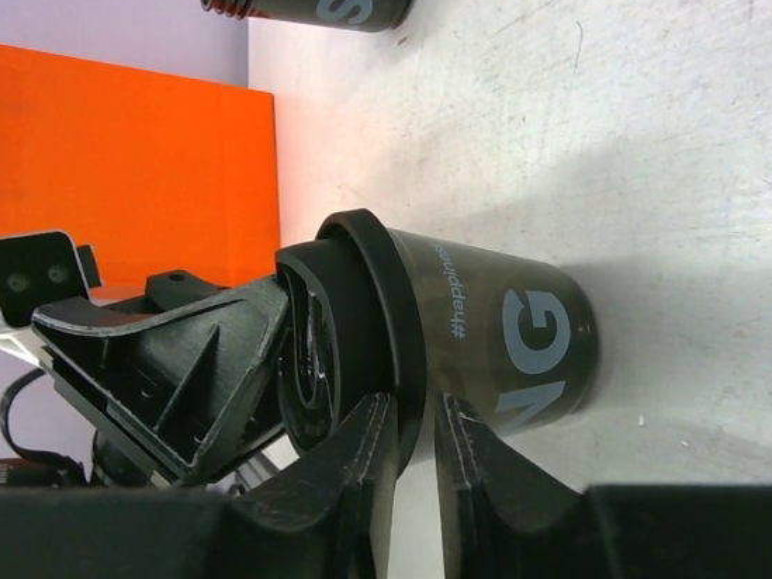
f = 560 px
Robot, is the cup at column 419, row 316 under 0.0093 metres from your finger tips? no
